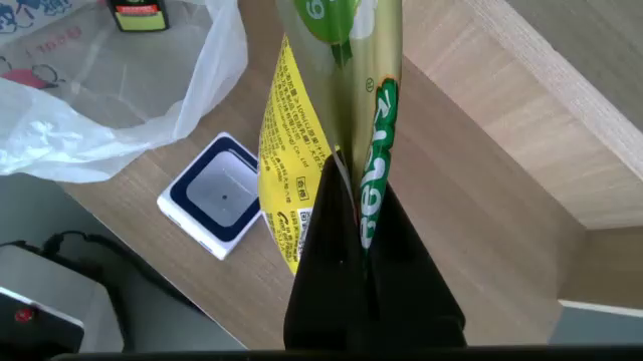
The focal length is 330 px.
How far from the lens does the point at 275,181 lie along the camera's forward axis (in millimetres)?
150

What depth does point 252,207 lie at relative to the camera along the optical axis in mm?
373

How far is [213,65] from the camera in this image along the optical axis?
373mm

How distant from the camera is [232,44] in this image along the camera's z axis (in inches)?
15.41

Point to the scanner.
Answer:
(219, 196)

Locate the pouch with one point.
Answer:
[332, 120]

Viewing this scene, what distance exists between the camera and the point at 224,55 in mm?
384
